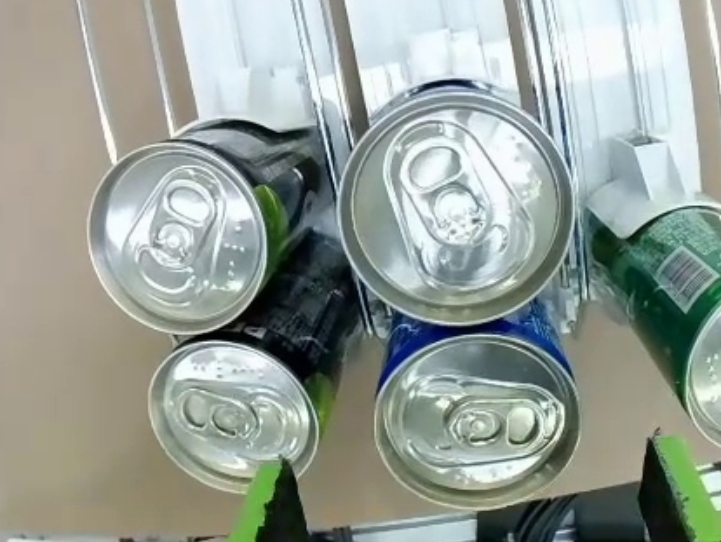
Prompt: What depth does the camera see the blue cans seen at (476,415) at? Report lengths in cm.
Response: About 15 centimeters

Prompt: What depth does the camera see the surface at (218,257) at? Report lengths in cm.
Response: About 16 centimeters

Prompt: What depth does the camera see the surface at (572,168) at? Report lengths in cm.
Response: About 25 centimeters

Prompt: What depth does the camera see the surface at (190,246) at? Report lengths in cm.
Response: About 16 centimeters

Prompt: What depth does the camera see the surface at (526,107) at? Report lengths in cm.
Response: About 25 centimeters

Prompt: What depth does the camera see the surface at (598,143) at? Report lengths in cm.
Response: About 25 centimeters

